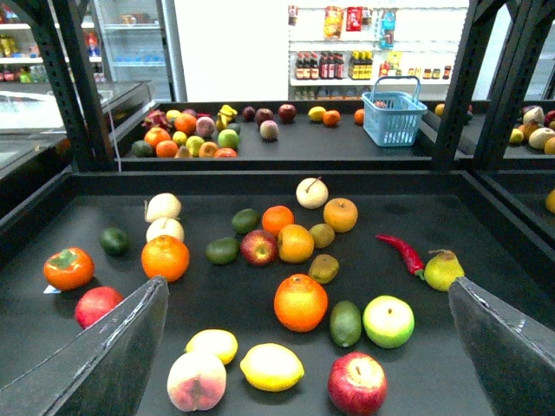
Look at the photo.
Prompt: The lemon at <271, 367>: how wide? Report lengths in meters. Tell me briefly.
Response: The lemon at <271, 367>: about 0.081 meters.

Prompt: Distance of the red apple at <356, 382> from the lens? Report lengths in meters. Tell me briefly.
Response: 0.469 meters or so.

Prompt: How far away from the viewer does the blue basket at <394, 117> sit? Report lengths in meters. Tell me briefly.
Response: Close to 1.392 meters.

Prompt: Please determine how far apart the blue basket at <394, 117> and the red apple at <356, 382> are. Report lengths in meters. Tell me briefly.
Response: That's roughly 1.168 meters.

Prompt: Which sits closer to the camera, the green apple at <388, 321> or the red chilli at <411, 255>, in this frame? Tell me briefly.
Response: The green apple, I think.

